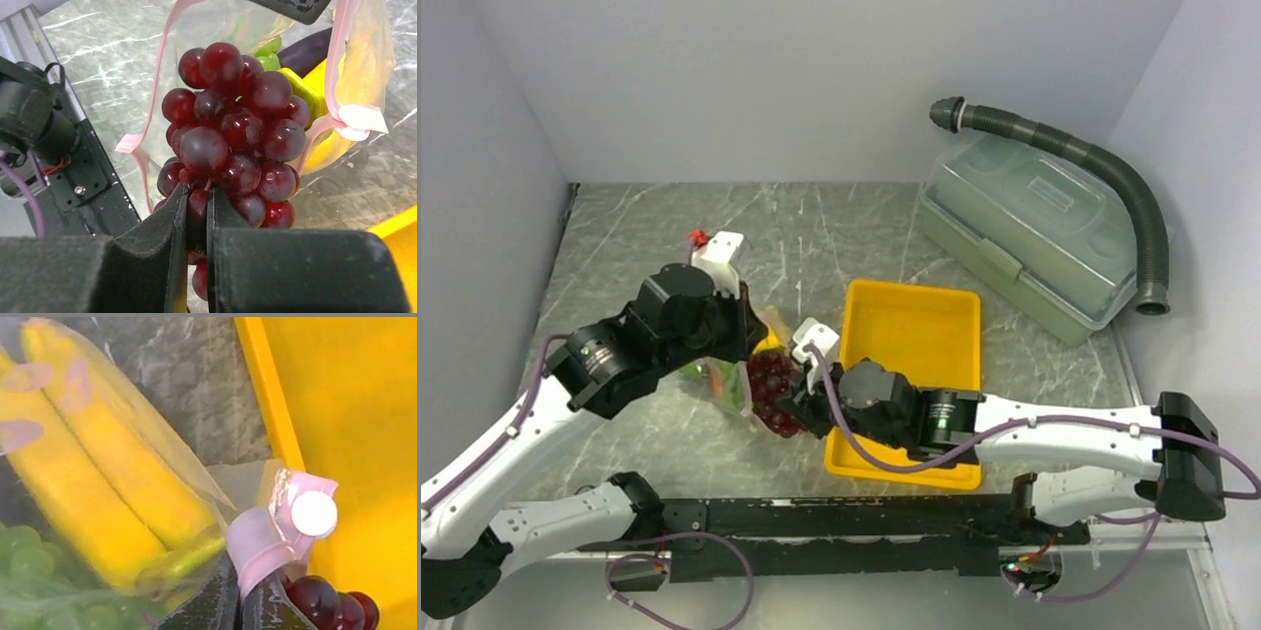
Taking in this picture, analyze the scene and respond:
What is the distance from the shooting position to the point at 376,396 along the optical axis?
45.2cm

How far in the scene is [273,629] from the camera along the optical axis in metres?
0.09

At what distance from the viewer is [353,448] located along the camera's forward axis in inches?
17.41

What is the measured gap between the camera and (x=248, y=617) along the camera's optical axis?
9.6 centimetres

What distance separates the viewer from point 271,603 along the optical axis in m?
0.10

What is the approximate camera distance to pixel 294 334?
17.51 inches

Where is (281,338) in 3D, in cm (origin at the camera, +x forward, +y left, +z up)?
(44.2, -5.9, 10.6)

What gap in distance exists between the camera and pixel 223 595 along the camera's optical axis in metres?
0.11

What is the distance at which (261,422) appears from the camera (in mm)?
432

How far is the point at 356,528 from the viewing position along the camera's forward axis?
43.4 cm
